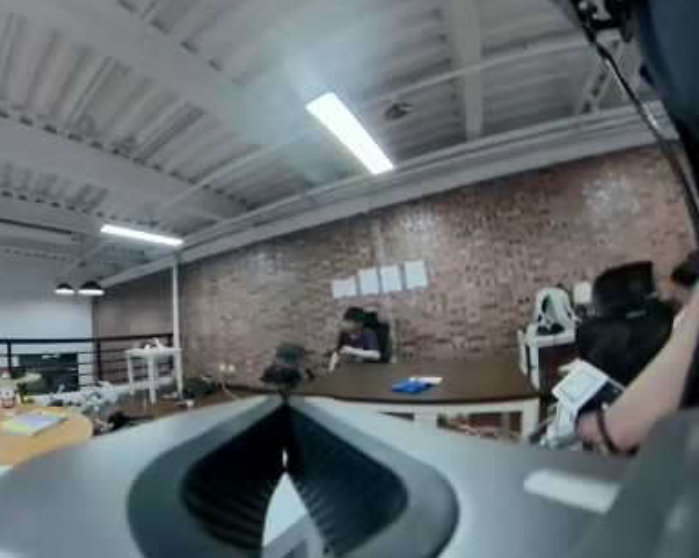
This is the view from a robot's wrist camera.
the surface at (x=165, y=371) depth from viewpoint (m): 4.10
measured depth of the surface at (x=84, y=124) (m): 1.47
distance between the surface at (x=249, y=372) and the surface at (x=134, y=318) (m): 2.54
